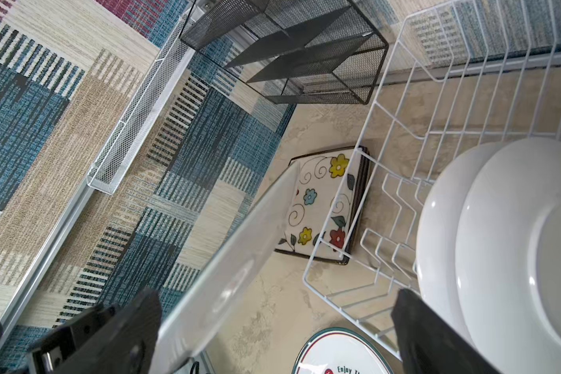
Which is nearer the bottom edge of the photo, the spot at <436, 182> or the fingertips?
The fingertips are nearer the bottom of the photo than the spot at <436, 182>.
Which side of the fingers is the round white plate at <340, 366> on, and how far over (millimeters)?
About 95mm to the right, I think.
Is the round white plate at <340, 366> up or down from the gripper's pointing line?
Move the gripper down.
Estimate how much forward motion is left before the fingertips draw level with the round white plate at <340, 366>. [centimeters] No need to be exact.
About 17cm.
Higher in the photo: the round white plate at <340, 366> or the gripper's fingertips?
In the photo, the gripper's fingertips appear higher than the round white plate at <340, 366>.
